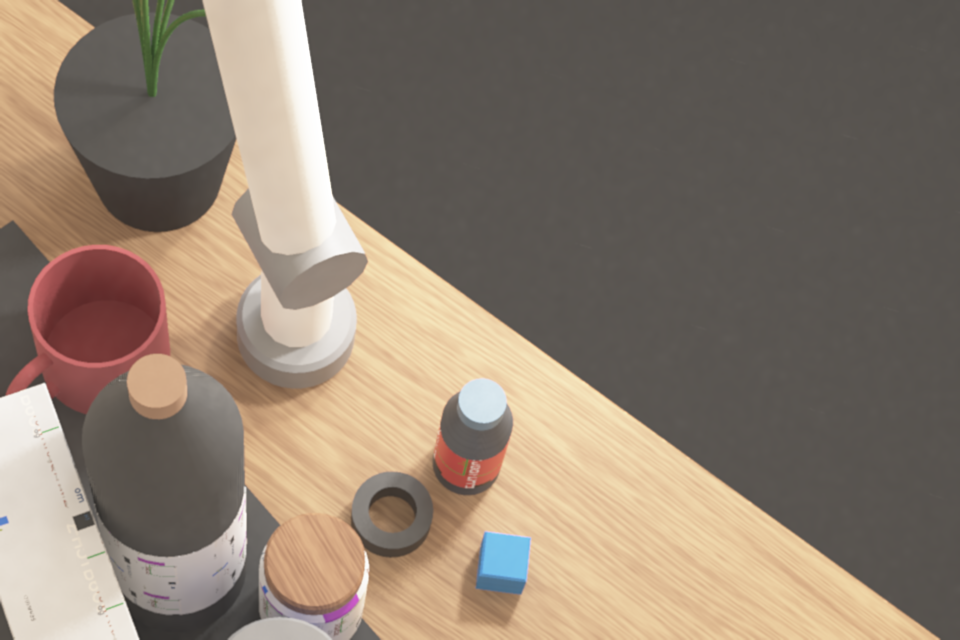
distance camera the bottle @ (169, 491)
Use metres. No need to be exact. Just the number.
1.1
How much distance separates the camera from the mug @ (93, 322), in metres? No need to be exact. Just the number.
1.4
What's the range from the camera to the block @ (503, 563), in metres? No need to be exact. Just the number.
1.3
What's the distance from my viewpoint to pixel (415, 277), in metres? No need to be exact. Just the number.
1.4
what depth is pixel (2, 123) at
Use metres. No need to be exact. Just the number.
1.5
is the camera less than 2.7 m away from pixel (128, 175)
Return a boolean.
True
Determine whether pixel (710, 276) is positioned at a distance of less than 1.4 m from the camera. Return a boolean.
False
